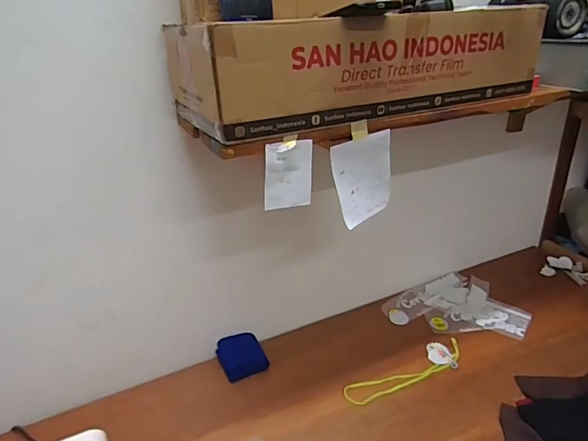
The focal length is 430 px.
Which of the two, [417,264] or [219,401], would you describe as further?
[417,264]

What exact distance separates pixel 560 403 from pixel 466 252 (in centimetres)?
62.1

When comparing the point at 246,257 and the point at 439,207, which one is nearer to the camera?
the point at 246,257

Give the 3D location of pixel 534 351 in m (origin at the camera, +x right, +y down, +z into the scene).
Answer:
(0.630, 0.342, 1.135)

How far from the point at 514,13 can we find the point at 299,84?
1.426 feet

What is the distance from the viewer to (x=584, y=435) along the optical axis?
35.42 inches

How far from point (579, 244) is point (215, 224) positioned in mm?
1255

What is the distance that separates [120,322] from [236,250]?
0.332m

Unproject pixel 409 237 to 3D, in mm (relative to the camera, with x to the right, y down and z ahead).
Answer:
(383, 57, 1433)

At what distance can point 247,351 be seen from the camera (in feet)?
3.688

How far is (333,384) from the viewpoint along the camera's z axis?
1.058 metres

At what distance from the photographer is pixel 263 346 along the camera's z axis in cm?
116.5

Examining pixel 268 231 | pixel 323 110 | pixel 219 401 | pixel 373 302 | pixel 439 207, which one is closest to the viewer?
pixel 323 110

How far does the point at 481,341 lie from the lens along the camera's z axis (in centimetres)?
118.5

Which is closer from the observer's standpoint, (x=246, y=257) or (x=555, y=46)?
(x=555, y=46)

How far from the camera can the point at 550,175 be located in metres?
1.490

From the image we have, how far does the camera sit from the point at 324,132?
674 millimetres

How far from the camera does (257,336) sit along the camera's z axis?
3.909 feet

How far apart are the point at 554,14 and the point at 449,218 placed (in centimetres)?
72.9

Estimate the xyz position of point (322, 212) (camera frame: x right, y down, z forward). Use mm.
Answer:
(77, -23, 1162)

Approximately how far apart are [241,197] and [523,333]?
0.856 m

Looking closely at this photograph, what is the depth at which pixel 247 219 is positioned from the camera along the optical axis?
114.1cm

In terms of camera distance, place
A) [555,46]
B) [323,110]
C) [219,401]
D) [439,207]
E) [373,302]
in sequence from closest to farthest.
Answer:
1. [323,110]
2. [555,46]
3. [219,401]
4. [373,302]
5. [439,207]
